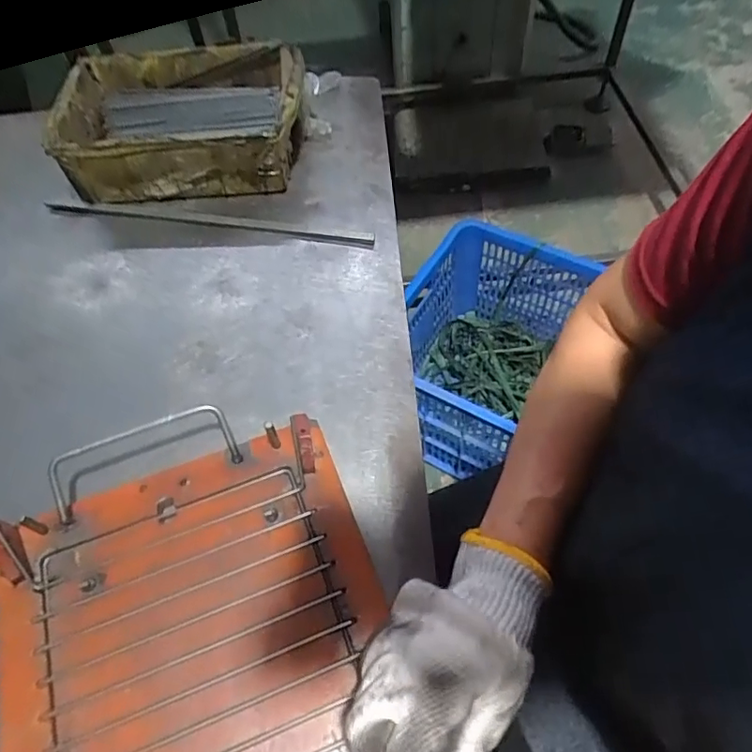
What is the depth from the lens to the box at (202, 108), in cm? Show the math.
Edges: (42, 136), (303, 118)
Actual size across the view ≈ 28.9 cm
Size in pixels = sqrt((303 - 42)^2 + (136 - 118)^2) = 262 px
Focal length ≈ 560 px
Depth = focal length * actual size / size in pixels = 560 * 28.9 / 262 = 61.8 cm
